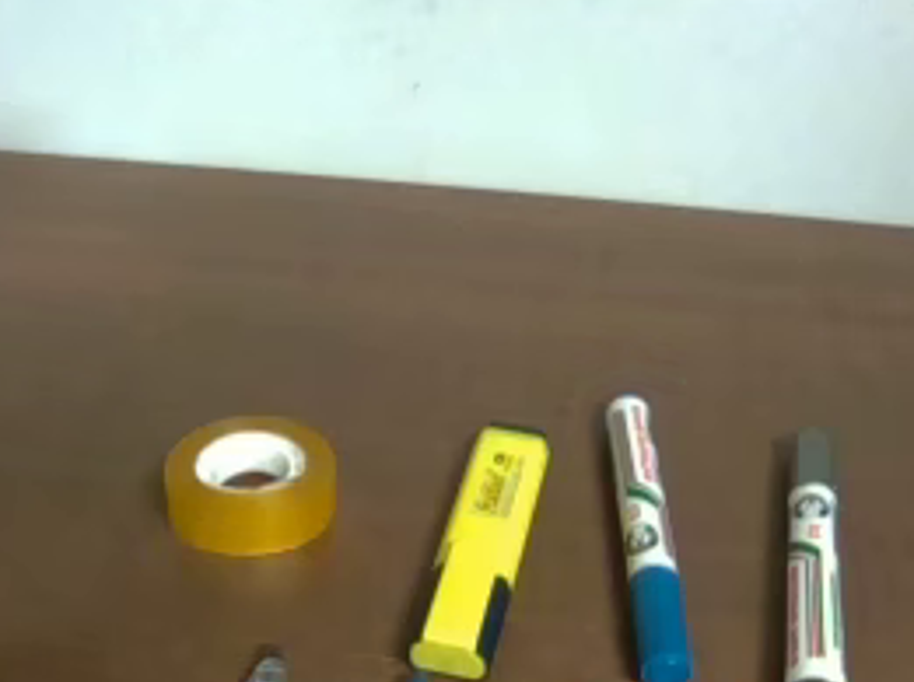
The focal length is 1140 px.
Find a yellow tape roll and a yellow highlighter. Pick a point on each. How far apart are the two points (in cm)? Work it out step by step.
Yellow tape roll: pixel (253, 463), depth: about 38.5 cm
Yellow highlighter: pixel (495, 508), depth: about 36.7 cm
Offset across the image: about 8.1 cm
Depth offset = 38.5 - 36.7 = 1.8 cm
Distance = sqrt(offset across the image^2 + depth offset^2) = sqrt(8.1^2 + 1.8^2) = 8.3 cm
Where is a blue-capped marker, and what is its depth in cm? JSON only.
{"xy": [649, 550], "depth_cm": 34.9}
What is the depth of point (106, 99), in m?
0.622
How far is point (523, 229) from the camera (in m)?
0.568
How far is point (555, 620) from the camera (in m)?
0.345
